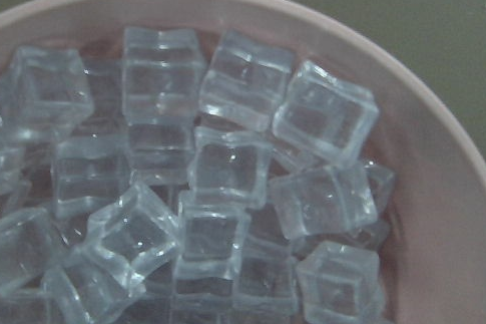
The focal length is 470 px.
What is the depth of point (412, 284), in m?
0.163
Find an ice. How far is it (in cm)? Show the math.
Pixel: (246, 78)
Opposite edges: (231, 120), (259, 43)
Size in the image = √((259 - 231)² + (120 - 43)²) = 82 px
Real size ≈ 2.5 cm
Distance from the camera = focal length · real size / size in the image = 470 · 2.5 / 82 = 14.3 cm
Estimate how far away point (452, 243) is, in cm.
14.3
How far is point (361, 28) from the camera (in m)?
0.224
